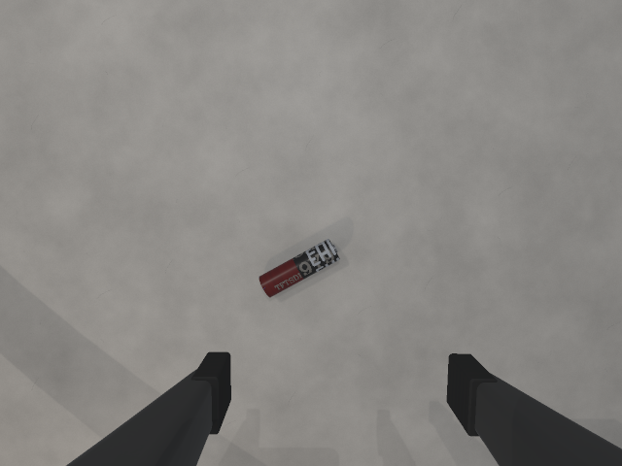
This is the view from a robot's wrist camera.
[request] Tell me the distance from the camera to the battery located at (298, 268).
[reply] around 32.9 cm
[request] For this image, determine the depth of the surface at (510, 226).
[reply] around 35.2 cm
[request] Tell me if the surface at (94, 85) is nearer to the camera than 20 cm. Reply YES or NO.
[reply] NO
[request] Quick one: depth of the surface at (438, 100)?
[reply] around 33.8 cm
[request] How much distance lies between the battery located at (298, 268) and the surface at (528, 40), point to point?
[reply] around 27.8 cm
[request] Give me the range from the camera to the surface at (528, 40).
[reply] around 33.5 cm
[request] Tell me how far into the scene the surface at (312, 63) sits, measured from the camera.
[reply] around 33.2 cm
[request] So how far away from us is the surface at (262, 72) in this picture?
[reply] around 33.2 cm
